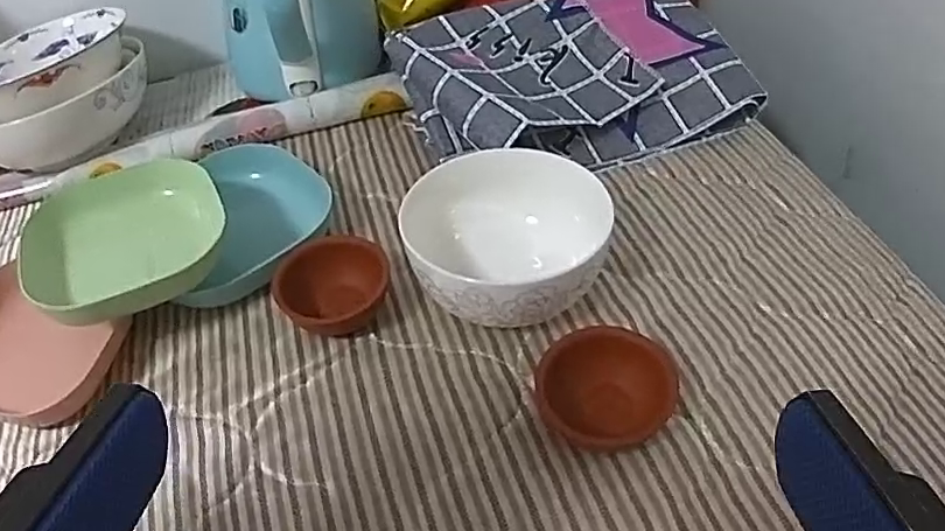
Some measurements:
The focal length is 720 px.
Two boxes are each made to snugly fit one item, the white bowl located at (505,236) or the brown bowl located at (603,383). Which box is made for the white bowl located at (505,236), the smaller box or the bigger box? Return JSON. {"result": "the bigger box"}
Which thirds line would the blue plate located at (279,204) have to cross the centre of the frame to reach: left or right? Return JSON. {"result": "right"}
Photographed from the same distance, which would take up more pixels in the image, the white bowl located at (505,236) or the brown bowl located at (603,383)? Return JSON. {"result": "the white bowl"}
